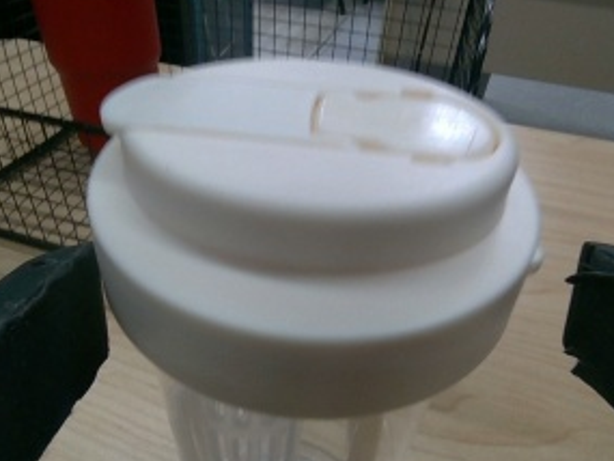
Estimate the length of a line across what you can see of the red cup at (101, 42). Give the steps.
True size ≈ 7.6 cm
Edge pixels: (48, 49), (157, 35)
Size in pixels = √((157 − 48)² + (49 − 35)²) = 110 px
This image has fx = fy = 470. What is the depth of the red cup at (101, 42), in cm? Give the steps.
Distance from the camera = focal length × true size ÷ size in pixels = 470 × 7.6 ÷ 110 = 32.5 cm
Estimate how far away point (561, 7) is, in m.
1.34
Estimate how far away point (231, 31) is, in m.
1.84
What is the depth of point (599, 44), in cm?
136.8
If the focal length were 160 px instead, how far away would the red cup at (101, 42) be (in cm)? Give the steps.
Distance from the camera = focal length × true size ÷ size in pixels = 160 × 7.6 ÷ 110 = 11.1 cm
